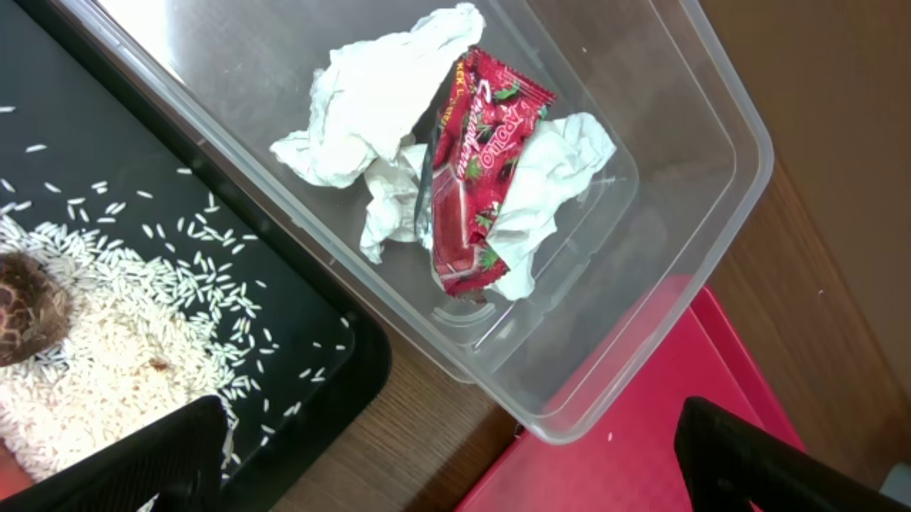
Q: Which direction and how far sideways to align the fingertips with the red wrapper seen at (498, 104)?
A: 2.3 centimeters right.
Q: Which direction and how far sideways to align the fingertips with the black tray seen at (71, 115)?
A: 16.9 centimeters left.
Q: Which way, up or down in its own camera frame, should the end effector shift to point directly at the black tray seen at (71, 115)?
A: Up.
